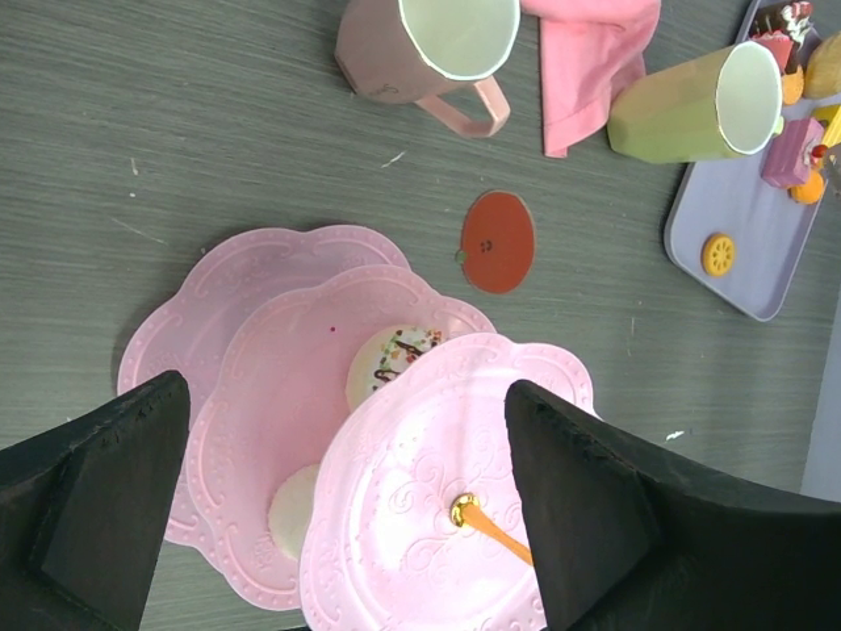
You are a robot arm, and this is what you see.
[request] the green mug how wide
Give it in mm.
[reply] 76 mm
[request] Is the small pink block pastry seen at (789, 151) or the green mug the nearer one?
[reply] The green mug
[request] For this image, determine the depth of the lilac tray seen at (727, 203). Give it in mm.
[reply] 602 mm
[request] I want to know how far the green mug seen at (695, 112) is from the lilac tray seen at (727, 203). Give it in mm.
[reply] 223 mm
